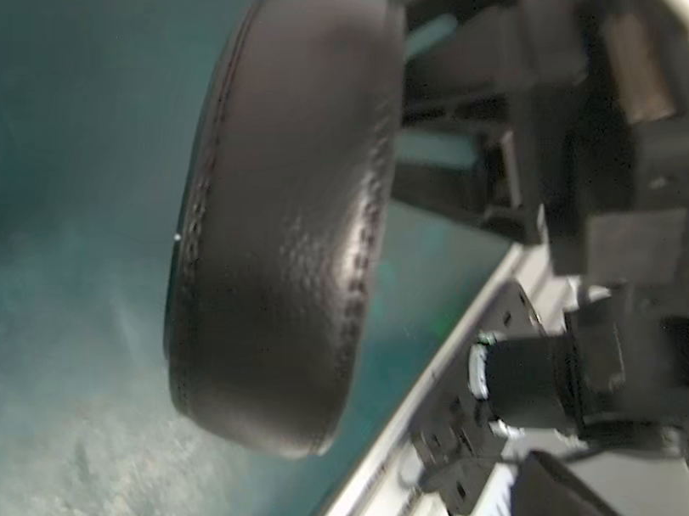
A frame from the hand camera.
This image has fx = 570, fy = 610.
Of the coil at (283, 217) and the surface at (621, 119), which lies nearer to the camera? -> the coil at (283, 217)
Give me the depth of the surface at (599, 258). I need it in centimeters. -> 15 cm
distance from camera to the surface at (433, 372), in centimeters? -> 46 cm
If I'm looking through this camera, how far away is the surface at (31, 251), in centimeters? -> 25 cm
